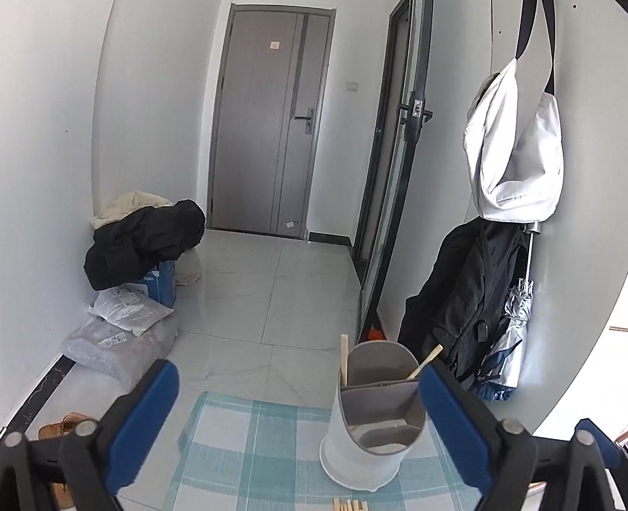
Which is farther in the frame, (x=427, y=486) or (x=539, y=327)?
(x=539, y=327)

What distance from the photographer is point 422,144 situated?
3.521ft

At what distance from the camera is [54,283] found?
0.741 metres

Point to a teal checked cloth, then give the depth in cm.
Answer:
(250, 482), 29.2 cm

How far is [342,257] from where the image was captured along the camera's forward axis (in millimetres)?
2320

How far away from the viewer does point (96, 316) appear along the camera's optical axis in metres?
0.956

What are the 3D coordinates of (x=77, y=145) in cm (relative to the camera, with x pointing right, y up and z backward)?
(-83.1, 42.1, -77.2)

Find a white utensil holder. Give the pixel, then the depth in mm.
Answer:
(366,443), 277 mm

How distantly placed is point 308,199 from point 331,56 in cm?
122.5

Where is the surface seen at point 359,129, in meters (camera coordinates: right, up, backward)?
(0.368, 1.005, -2.228)

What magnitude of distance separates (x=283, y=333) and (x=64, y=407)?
975mm

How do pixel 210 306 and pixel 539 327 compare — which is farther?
pixel 210 306

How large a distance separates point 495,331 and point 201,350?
3.395 ft

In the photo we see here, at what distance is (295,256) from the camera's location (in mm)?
2182

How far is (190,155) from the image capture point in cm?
203.7

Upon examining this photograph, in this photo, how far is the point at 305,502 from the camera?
27.8cm

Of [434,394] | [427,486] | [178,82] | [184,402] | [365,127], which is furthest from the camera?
[365,127]

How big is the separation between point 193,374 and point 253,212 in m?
1.734

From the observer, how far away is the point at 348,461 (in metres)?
0.283
